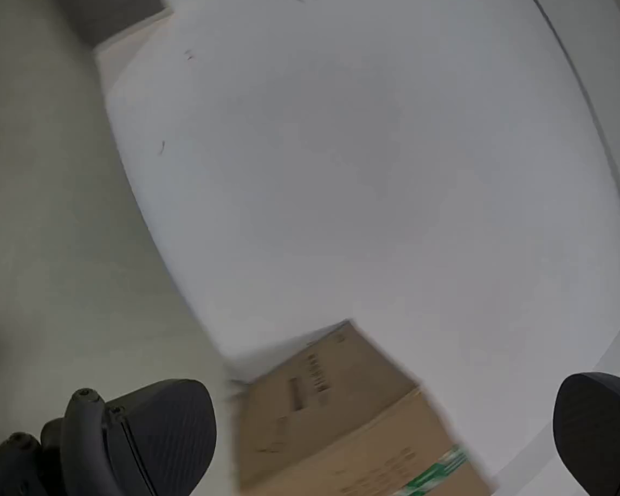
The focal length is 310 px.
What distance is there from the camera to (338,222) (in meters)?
1.182

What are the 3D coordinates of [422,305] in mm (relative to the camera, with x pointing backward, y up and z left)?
(-1239, -252, -471)

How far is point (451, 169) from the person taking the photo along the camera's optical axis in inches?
48.76

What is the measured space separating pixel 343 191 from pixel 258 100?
0.496 meters

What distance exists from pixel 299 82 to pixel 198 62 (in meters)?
0.435

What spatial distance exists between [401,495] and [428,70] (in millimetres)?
1636

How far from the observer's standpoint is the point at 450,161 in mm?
1237

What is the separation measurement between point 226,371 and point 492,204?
1.361 m

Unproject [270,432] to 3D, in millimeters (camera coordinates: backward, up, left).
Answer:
(-725, -479, 128)

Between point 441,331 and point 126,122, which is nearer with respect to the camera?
point 126,122

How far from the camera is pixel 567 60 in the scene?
4.530 feet

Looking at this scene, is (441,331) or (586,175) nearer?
(441,331)

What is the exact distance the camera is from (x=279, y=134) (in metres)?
1.139

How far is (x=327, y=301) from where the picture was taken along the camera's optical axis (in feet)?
3.898

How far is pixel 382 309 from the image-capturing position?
1218 millimetres

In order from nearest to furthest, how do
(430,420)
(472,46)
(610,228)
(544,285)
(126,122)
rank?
(430,420) < (126,122) < (472,46) < (544,285) < (610,228)

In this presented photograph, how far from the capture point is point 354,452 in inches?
22.71

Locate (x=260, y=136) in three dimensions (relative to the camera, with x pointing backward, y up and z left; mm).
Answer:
(-1130, 418, 203)

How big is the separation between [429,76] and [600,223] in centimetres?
156.6

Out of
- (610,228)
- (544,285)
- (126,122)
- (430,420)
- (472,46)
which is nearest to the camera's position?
(430,420)

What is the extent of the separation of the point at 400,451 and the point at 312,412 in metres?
0.234

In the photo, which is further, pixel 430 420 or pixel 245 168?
pixel 245 168

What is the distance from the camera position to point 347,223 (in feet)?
3.894
